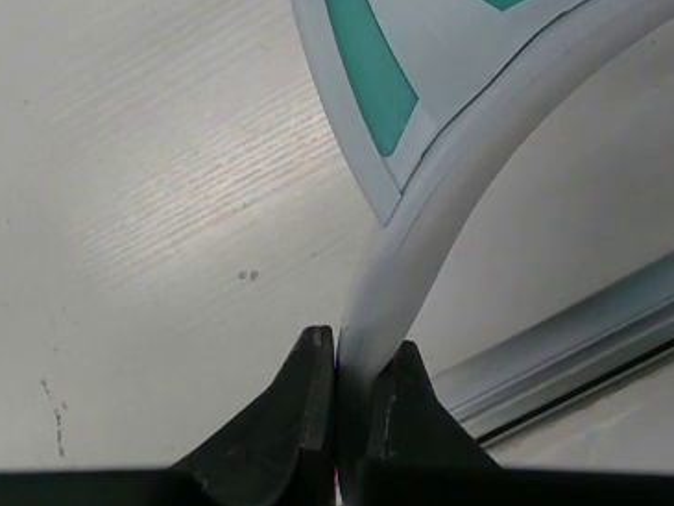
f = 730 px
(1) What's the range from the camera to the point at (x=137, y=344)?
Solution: 34.9 centimetres
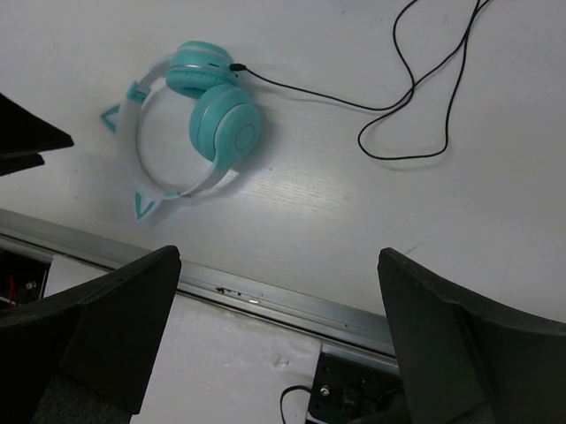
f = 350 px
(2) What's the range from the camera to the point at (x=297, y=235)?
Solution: 41.0 centimetres
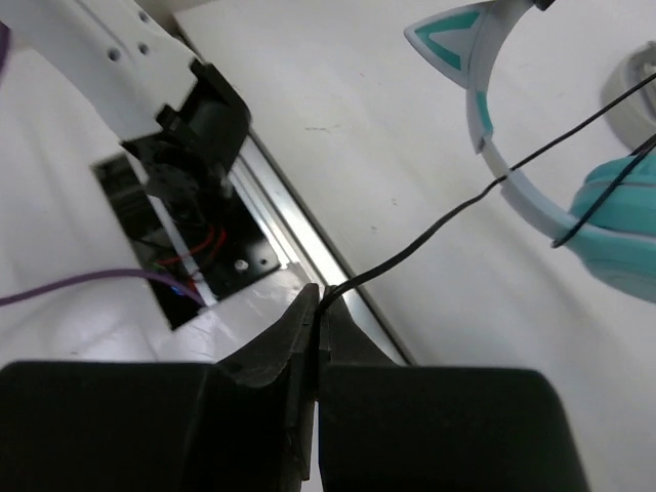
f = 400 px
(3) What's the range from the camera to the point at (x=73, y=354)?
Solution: 33.8 centimetres
